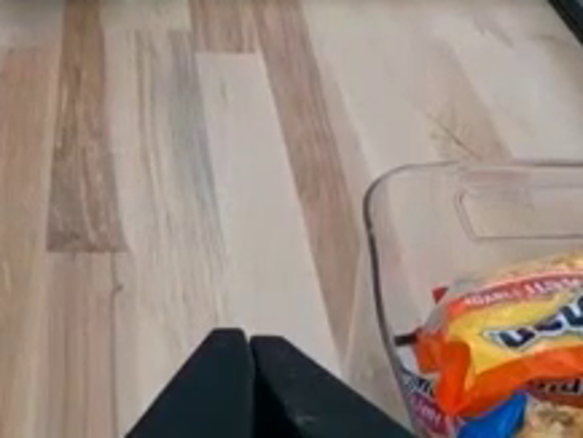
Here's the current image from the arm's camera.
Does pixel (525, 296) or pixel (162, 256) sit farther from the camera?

Pixel (162, 256).

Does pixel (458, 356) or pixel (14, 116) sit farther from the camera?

Pixel (14, 116).

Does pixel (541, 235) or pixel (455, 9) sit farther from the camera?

Pixel (455, 9).

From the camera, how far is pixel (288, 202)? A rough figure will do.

47 cm.

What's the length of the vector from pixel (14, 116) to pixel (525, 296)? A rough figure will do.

31 cm.

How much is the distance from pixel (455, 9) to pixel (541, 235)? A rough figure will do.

33 cm.

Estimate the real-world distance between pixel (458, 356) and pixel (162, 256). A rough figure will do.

18 cm.

